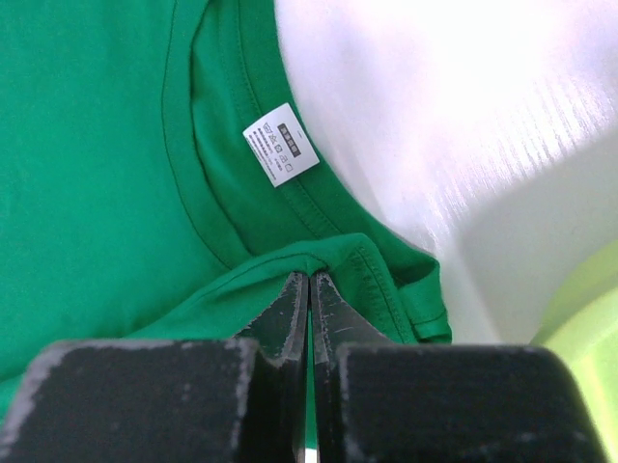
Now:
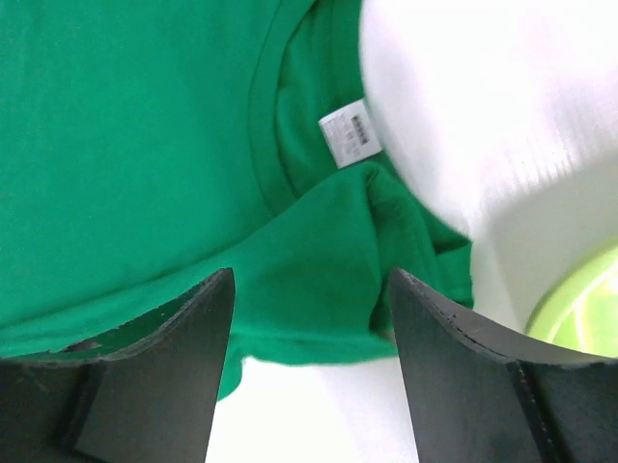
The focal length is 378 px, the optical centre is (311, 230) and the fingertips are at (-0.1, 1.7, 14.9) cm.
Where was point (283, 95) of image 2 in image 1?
[198, 106]
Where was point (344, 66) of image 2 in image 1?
[261, 63]
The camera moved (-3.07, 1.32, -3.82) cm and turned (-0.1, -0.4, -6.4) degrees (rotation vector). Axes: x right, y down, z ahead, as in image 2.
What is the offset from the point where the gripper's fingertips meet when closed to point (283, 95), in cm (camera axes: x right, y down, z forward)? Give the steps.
Same point in image 1: (198, 106)
Lens distortion: small
With the camera's turn undone = (198, 106) rotated by (0.1, 0.4, 6.4) degrees = (215, 94)
Parallax in x = 215 - 283 = -68 px
Pixels from centre = 215 - 311 = -96 px
Depth = (focal length × move right - pixels from centre × move ahead) / parallax = (378 × (-3.07) - (-96) × (-3.82)) / (-68) = (-1160.46 - 366.72) / (-68) = -1527.18 / (-68) = 22.5 cm
Right of the camera = (x - centre x) × depth / focal length = (283 - 311) × 22.5 / 378 = -1.7 cm
Down from the camera = (y - centre y) × depth / focal length = (95 - 230) × 22.5 / 378 = -8.0 cm
From the fingertips = (right, down, depth) - fingertips = (-1.7, -8.0, 22.5) - (-0.1, 1.7, 14.9) = (-1.6, -9.7, 7.6) cm
Is that point where the fingertips would close? no
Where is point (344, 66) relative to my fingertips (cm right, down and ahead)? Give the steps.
Same point in image 1: (261, 63)
Lens distortion: small
With the camera's turn undone = (261, 63) rotated by (0.1, 0.4, 6.4) degrees = (283, 58)
Parallax in x = 283 - 344 = -61 px
Pixels from centre = 283 - 311 = -28 px
Depth = (focal length × move right - pixels from centre × move ahead) / parallax = (378 × (-3.07) - (-28) × (-3.82)) / (-61) = (-1160.46 - 106.96) / (-61) = -1267.42 / (-61) = 20.8 cm
Right of the camera = (x - centre x) × depth / focal length = (344 - 311) × 20.8 / 378 = 1.8 cm
Down from the camera = (y - centre y) × depth / focal length = (66 - 230) × 20.8 / 378 = -9.0 cm
From the fingertips = (right, down, depth) - fingertips = (1.8, -9.0, 20.8) - (-0.1, 1.7, 14.9) = (1.9, -10.7, 5.9) cm
Is that point where the fingertips would close? no
